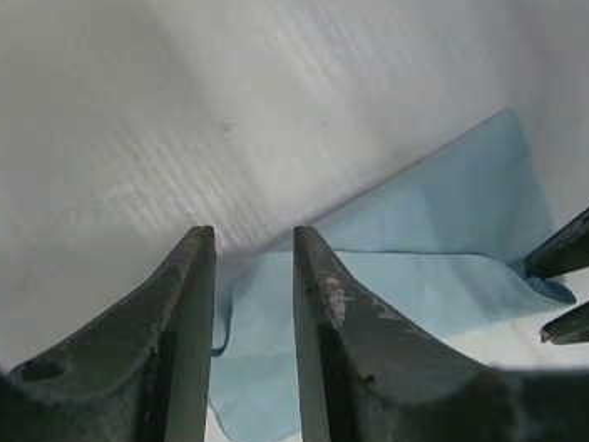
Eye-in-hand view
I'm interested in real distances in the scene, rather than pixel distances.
- What is the direct line distance between the spot at column 246, row 96 and the spot at column 365, row 69?
- 4.1 centimeters.
- Depth of the spot at column 57, row 84 from the viewer?
- 16.2 centimeters.
- From where this photo was taken, how far away is the spot at column 111, row 97?
- 16.8 centimeters.
- Tell me which of the spot at column 101, row 181 and the spot at column 129, row 332 sits nearer to the lens.
- The spot at column 129, row 332.
- How far back from the lens is the spot at column 365, row 69?
- 20.2 centimeters.
- How far into the scene is the spot at column 213, row 111, counting from the camera?
- 18.0 centimeters.
